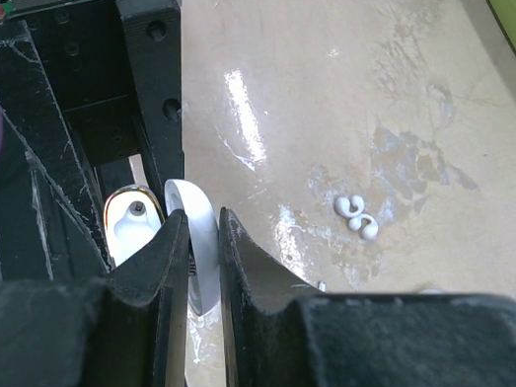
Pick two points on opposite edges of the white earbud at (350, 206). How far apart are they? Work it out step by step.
Actual size ≈ 2.9 cm
Opposite edges: (334, 206), (364, 206)
Apparent size = 364 - 334 = 30 px
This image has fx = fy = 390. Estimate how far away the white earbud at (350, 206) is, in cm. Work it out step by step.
Distance from the camera = focal length * actual size / apparent size = 390 * 2.9 / 30 = 37.7 cm
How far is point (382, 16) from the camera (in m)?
0.444
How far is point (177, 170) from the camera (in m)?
0.167
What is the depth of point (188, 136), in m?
0.418
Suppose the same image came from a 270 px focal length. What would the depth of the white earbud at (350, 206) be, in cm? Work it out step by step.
Distance from the camera = focal length * actual size / apparent size = 270 * 2.9 / 30 = 26.1 cm
